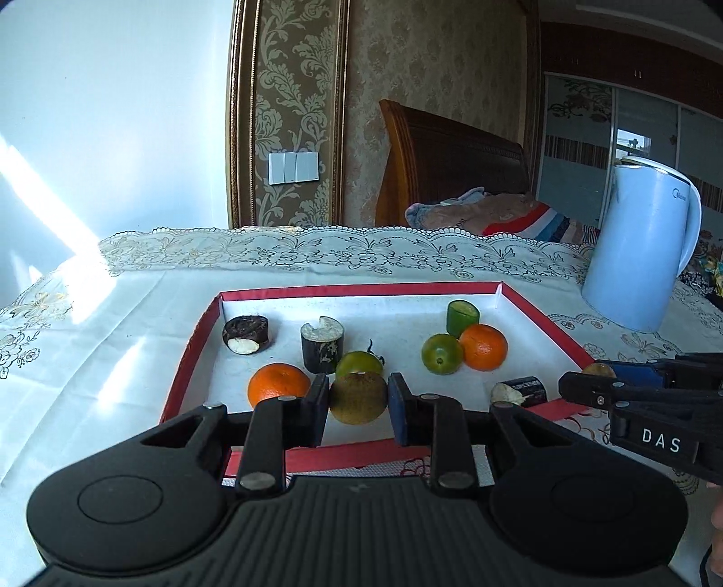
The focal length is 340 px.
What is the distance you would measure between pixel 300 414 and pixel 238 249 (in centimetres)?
46.8

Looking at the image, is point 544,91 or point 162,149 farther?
point 544,91

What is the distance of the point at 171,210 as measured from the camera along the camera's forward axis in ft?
2.421

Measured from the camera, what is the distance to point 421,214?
1199mm

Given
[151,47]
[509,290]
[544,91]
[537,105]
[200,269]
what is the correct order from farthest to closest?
[544,91]
[537,105]
[151,47]
[200,269]
[509,290]

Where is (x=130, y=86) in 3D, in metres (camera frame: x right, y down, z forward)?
(-0.529, -0.500, 0.537)

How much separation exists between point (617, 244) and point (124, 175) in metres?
0.972

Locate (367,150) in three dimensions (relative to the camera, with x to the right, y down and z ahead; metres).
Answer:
(0.037, -0.553, 1.164)

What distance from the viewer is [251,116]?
0.745m

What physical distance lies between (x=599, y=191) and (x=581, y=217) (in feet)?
1.182

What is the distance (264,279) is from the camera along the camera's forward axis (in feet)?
1.355

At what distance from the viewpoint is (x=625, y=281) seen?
0.350 m

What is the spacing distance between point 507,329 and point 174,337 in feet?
1.119

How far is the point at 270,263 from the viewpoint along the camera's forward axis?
47.7 centimetres

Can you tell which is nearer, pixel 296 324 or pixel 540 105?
pixel 296 324

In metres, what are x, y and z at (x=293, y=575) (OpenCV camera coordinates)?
(-0.009, 0.040, 0.037)

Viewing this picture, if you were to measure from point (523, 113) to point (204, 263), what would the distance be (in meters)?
2.775

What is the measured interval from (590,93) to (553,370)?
147.19 inches

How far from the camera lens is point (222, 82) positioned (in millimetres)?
660

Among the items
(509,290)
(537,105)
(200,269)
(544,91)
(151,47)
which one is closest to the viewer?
(509,290)

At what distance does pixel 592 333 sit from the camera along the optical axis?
33.4 centimetres

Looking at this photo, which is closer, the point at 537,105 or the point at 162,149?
the point at 162,149

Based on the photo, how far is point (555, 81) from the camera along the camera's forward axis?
2.552m
